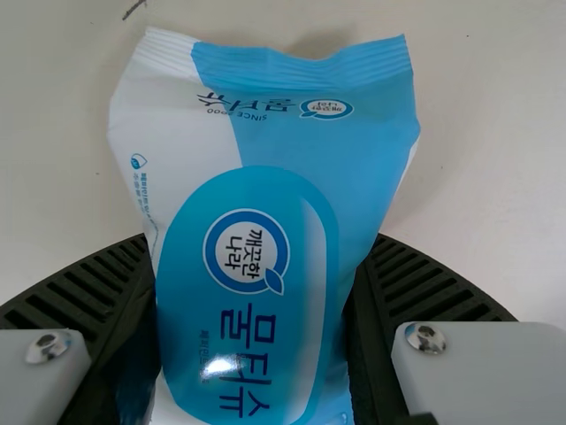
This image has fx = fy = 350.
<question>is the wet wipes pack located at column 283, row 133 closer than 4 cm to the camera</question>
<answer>No.</answer>
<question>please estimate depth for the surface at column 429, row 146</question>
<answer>Around 12.4 cm.</answer>
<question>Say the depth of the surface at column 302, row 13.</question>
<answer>Around 11.4 cm.</answer>
